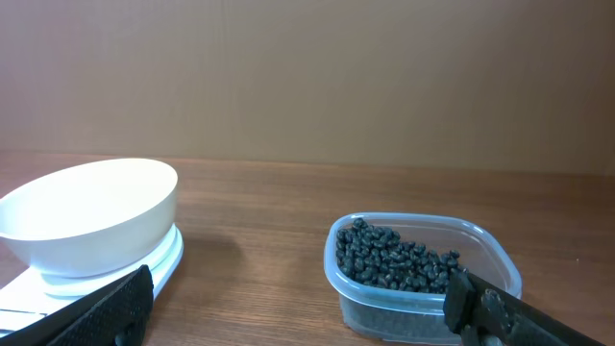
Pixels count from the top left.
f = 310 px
Input: Exercise: find the lateral displacement from the fingertips to the white bowl at pixel (86,217). I need it in centimeters.
Output: Left: 26.5 centimetres.
Input: Compared with the jaws, is the scale at pixel (36,293) on the left or the right?
Output: Left.
Input: I want to point straight at the scale at pixel (36,293). In my camera view, up or down?
Output: Down.
Input: how far in front of the tool tip is the white bowl at pixel (86,217), along the approach
I need it in centimeters.
Output: 24.4 centimetres.
